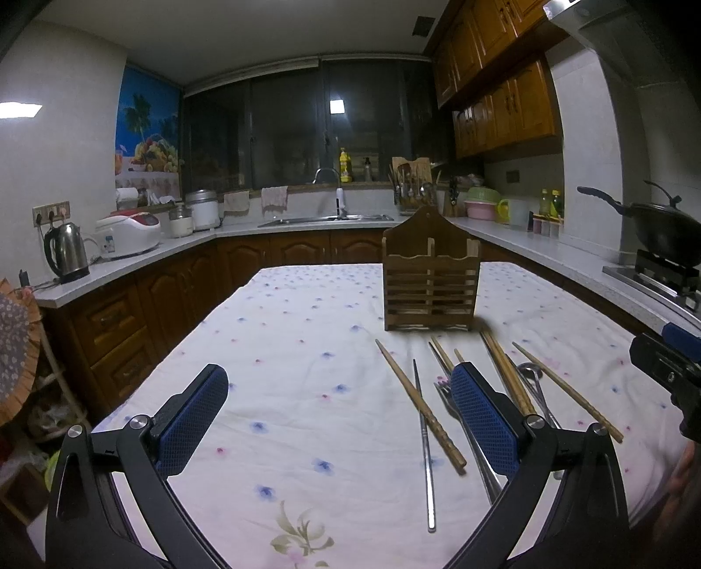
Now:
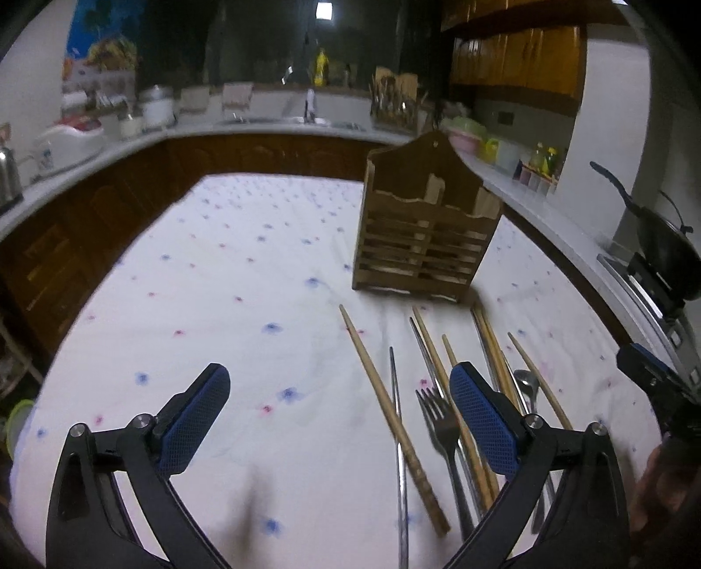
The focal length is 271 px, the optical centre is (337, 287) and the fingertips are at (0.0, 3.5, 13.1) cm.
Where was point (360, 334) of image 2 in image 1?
[391, 354]
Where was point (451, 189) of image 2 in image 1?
[446, 244]
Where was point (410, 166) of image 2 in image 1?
[413, 235]
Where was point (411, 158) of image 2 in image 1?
[412, 228]
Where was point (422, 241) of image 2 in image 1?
[429, 285]
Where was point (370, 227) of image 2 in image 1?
[390, 281]
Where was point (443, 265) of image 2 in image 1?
[449, 301]
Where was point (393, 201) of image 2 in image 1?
[401, 260]
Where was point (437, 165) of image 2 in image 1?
[432, 230]
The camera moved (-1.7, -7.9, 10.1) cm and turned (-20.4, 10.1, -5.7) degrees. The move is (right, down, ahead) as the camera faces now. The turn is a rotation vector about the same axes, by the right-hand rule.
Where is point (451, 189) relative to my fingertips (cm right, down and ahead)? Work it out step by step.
Match in image 1: (446, 244)
Lens distortion: too large to triangulate
Depth ≈ 28.4 cm
Right of the camera ≈ 13.5 cm
Down from the camera ≈ -11.5 cm
Offset = (right, down, depth) - fingertips = (13.5, -11.5, 28.4) - (0.0, 3.5, 13.1) = (13.5, -15.0, 15.3) cm
Between the fingers? no
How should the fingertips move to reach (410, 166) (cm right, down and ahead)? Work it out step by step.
Match in image 1: (413, 235)
Lens distortion: too large to triangulate
Depth ≈ 27.5 cm
Right of the camera ≈ 8.2 cm
Down from the camera ≈ -13.6 cm
Offset = (right, down, depth) - fingertips = (8.2, -13.6, 27.5) - (0.0, 3.5, 13.1) = (8.2, -17.1, 14.4) cm
Between the fingers? no
